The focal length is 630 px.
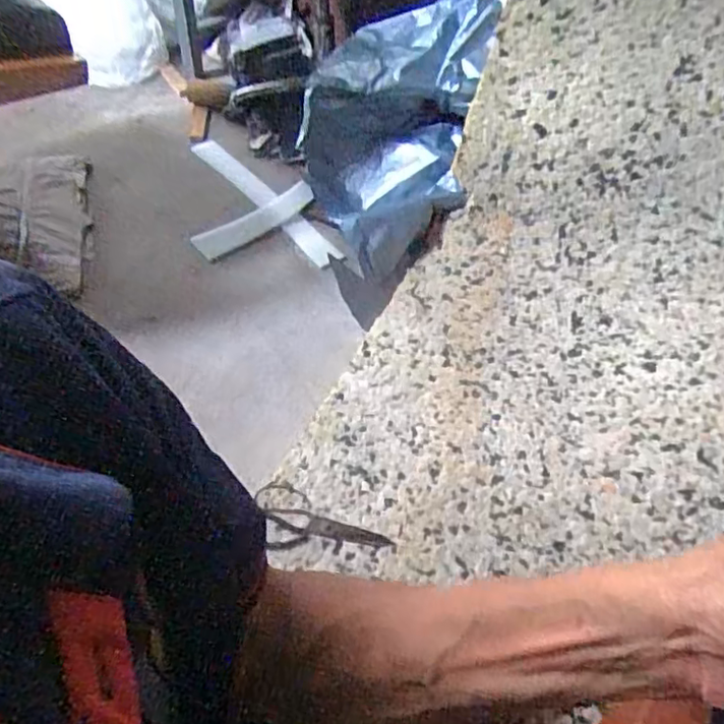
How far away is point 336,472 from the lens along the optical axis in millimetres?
982

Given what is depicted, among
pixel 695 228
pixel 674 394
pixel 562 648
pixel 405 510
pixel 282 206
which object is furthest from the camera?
pixel 282 206

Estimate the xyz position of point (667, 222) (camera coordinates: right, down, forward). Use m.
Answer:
(0.566, -0.259, 1.171)

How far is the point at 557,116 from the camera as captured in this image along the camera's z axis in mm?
1182

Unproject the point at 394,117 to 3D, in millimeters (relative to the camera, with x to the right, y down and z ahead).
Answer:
(68, -518, 1339)

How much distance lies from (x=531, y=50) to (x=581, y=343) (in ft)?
1.840

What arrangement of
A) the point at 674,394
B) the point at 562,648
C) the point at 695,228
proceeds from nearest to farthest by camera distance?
the point at 562,648
the point at 674,394
the point at 695,228

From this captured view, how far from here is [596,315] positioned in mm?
1183

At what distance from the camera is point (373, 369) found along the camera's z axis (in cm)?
111.7

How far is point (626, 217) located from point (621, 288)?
0.436ft

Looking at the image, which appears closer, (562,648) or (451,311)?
(562,648)

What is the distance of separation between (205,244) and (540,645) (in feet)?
4.108

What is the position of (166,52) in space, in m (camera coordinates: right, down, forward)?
(-0.559, -0.885, 1.806)

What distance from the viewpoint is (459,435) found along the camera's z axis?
104.9 centimetres

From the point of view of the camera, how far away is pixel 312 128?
147.4 centimetres

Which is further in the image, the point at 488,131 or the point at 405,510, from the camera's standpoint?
the point at 488,131

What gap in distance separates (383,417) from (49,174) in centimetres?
98.9

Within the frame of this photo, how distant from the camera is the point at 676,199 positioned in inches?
46.19

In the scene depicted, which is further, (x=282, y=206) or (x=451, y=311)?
(x=282, y=206)

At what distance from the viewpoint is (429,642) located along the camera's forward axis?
1.038 ft

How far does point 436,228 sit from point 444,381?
34.7 cm

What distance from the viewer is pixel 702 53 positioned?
1142 mm

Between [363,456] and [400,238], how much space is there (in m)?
0.483
